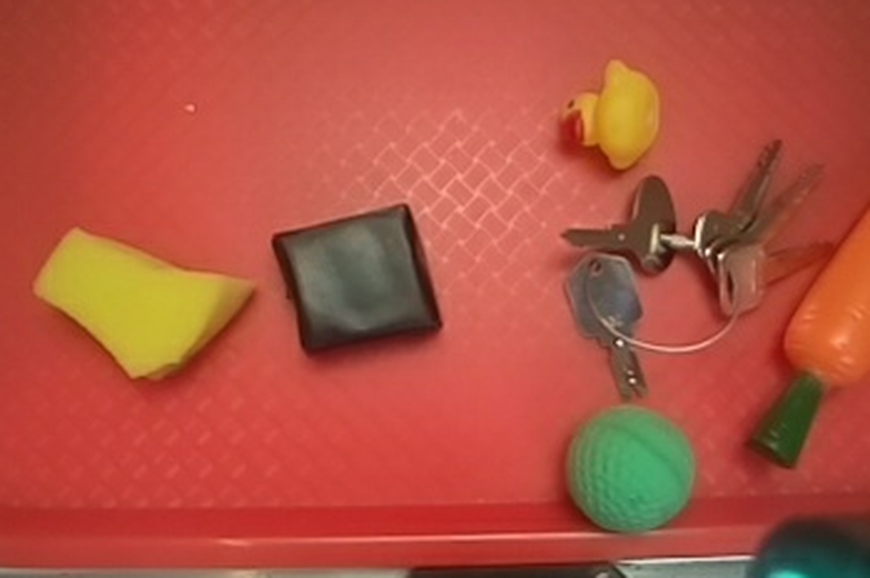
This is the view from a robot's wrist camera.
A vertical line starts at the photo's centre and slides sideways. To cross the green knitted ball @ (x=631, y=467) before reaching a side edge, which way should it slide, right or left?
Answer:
right
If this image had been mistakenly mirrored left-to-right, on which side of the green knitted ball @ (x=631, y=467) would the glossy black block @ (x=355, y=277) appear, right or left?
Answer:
right
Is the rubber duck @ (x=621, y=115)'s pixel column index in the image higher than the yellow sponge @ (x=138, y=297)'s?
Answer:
yes
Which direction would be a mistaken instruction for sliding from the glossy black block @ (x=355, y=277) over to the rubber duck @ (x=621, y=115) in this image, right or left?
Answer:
left
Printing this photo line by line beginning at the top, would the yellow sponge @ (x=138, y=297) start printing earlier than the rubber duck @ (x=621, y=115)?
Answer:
no
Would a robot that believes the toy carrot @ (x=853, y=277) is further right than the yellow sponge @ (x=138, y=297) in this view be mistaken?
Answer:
no
